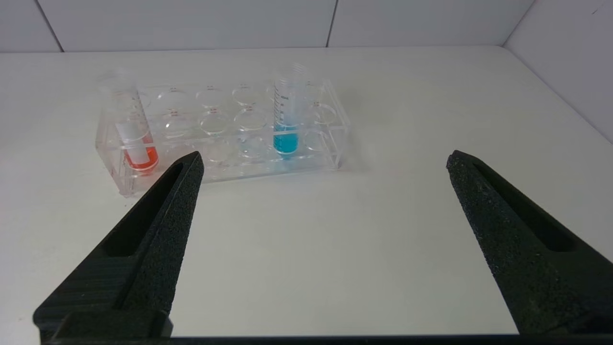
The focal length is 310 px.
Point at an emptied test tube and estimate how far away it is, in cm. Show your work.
Pixel: (130, 123)
Endpoints: (114, 126), (145, 116)
Size in pixels = √((145 − 114)² + (126 − 116)²) = 33 px
Actual size ≈ 2.7 cm
Distance = focal length × actual size / size in pixels = 310 × 2.7 / 33 = 25.4 cm
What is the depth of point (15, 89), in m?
0.38
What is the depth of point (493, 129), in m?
0.49
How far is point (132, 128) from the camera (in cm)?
27.4
